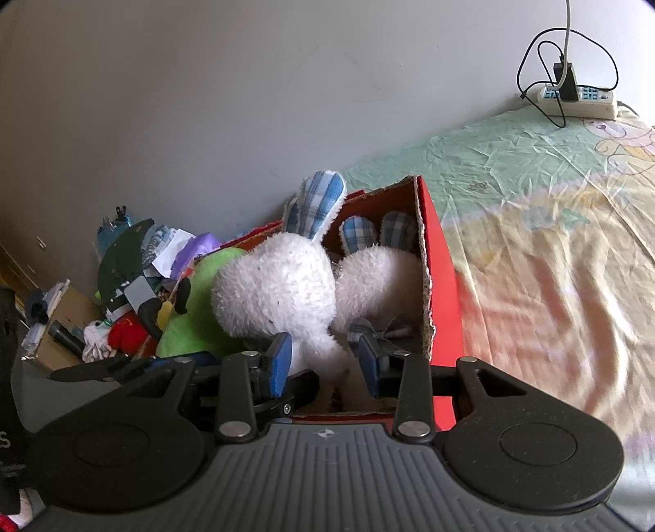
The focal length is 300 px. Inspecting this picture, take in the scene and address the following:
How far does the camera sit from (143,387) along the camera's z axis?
6.8 cm

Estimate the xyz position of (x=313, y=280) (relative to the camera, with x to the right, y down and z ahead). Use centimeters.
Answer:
(-0.8, 0.7, 15.8)

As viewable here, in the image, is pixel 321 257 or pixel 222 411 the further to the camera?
pixel 321 257

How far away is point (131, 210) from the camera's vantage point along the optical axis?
0.827 m

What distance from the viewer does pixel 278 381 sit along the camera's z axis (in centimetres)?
10.0

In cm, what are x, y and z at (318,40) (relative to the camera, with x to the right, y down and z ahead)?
(-1.9, -42.5, 45.9)

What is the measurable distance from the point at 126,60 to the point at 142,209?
0.468 metres

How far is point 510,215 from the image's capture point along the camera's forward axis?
0.313 meters

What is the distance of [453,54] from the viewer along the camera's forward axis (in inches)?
17.02

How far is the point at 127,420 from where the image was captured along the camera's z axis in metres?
0.050

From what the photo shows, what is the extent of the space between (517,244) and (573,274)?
76 mm

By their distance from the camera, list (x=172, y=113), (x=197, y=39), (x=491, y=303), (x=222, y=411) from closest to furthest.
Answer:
(x=222, y=411) → (x=491, y=303) → (x=197, y=39) → (x=172, y=113)

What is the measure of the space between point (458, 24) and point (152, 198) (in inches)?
34.93

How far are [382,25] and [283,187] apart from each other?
1.414 feet

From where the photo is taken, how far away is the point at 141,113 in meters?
0.595

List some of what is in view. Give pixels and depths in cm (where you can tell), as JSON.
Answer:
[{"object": "red box", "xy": [443, 295]}, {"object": "white rabbit toy", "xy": [278, 295], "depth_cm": 14.8}]

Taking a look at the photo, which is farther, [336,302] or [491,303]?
[491,303]

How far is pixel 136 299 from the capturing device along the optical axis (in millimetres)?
557
